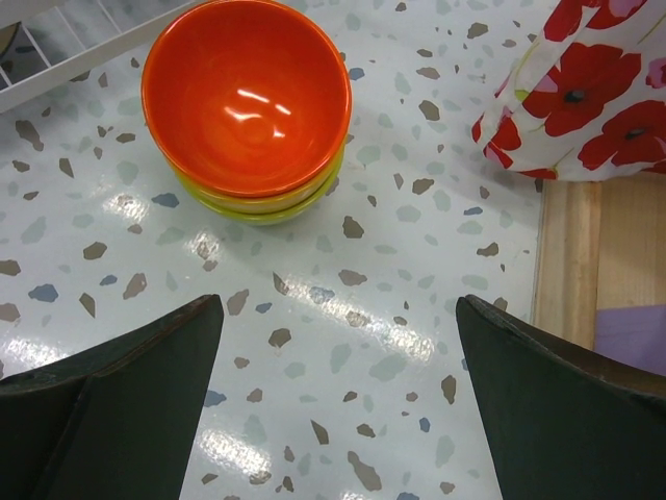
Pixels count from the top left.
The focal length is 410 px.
Depth to the spot at column 137, row 392, please. Give it in cm. Number only. -> 9.0
how far away is the spot at column 333, row 53 from the spot at column 137, row 392
Give it in cm. Number only. -> 20.0
Estimate the distance between the camera and the spot at column 333, row 53. Give it in cm. Number only. -> 22.5
What's the distance from my viewpoint to the spot at column 182, row 447? Give it in cm. Number only. -> 11.5
The spot at column 352, row 263 is how far from the camera? Give it in cm. Number only. -> 30.8
How far away does the spot at column 58, row 124 sit from the point where this was shot? Give it in cm. Number only. -> 30.8
